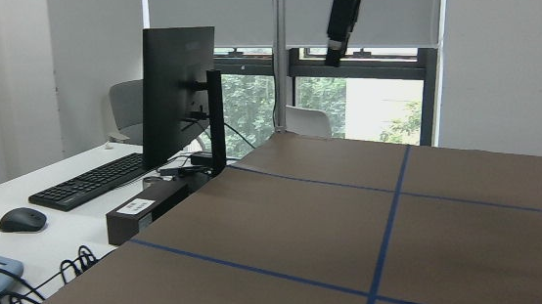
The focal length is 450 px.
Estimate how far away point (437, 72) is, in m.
2.396
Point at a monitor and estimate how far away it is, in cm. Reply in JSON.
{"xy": [183, 98], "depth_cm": 116.9}
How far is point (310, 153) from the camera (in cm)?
122.6
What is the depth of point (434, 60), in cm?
242.0
